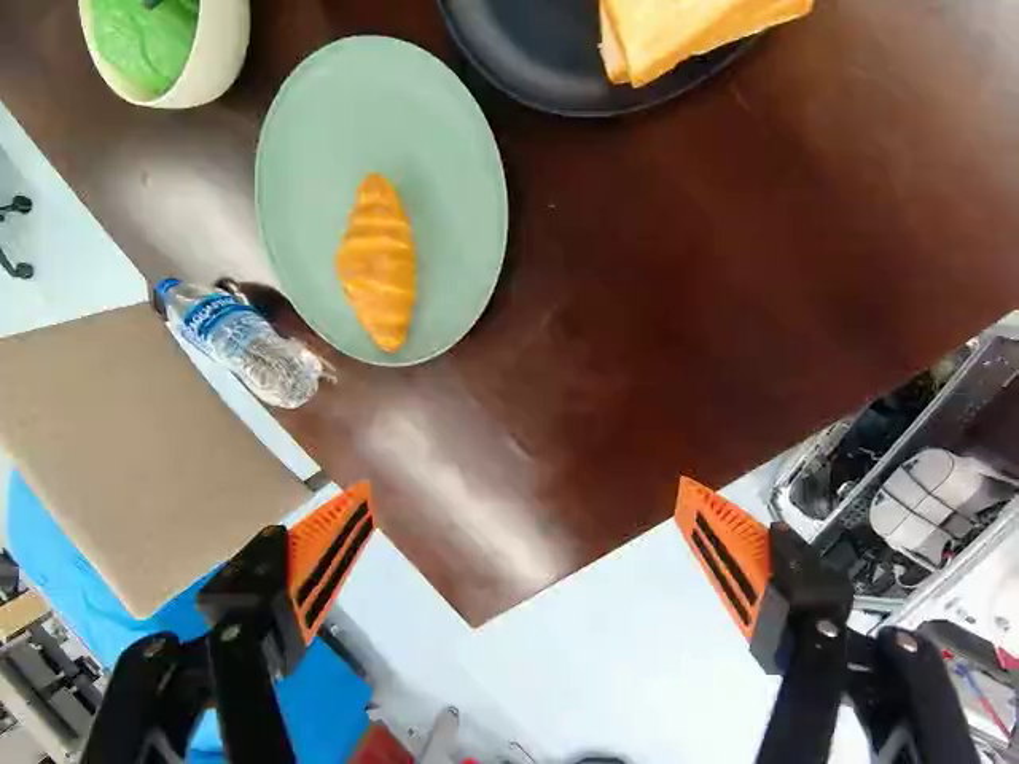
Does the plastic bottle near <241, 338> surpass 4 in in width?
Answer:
No.
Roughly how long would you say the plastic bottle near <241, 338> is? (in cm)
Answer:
Roughly 20 cm at its longest.
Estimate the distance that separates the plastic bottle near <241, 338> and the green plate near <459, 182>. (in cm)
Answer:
Roughly 27 cm in a straight line.
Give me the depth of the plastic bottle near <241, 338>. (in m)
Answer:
About 0.38 m.
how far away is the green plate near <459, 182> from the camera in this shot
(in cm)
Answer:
Approximately 31 cm.
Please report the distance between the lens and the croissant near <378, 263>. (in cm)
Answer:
The camera is 31 cm from the croissant near <378, 263>.
